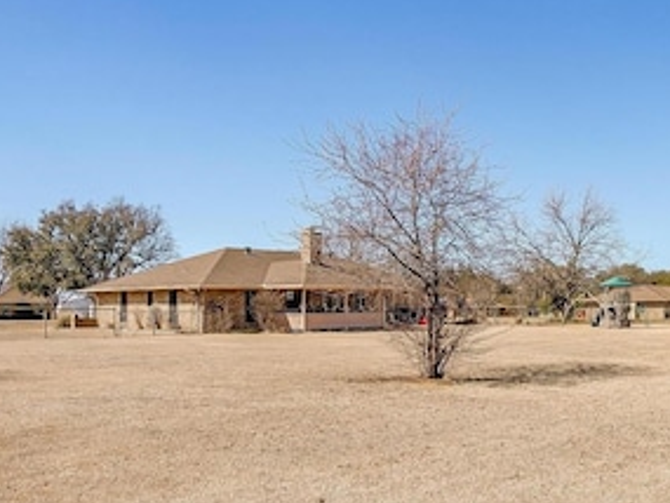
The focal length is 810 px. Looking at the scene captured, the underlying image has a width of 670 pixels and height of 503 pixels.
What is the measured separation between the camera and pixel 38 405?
12.6 meters

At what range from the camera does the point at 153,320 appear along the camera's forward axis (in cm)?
4302

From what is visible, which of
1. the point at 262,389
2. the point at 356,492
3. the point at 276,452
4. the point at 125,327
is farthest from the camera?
the point at 125,327

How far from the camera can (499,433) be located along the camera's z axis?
31.5 ft

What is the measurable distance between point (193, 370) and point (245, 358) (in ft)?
12.9

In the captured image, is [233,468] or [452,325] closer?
[233,468]

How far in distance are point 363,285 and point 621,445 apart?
7.18m

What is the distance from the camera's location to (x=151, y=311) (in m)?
43.5

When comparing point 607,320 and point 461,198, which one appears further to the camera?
point 607,320

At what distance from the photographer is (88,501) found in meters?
6.55

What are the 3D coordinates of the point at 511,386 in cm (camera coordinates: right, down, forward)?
(332, 255, 1491)

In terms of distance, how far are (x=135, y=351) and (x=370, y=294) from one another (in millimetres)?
12950

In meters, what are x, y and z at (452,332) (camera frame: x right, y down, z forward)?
(2.36, 1.64, 16.02)

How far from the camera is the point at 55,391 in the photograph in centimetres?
1457

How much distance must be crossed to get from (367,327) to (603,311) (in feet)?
51.1

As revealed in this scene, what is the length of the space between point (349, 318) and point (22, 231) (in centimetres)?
3533

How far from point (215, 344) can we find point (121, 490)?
2362 cm

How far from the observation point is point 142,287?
43518 mm

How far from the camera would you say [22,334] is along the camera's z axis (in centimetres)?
4000

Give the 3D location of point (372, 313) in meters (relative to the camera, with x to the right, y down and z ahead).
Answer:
(2.04, 3.36, 42.82)

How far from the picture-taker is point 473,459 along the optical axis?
8.07 metres

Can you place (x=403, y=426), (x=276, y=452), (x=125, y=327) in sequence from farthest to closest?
(x=125, y=327)
(x=403, y=426)
(x=276, y=452)
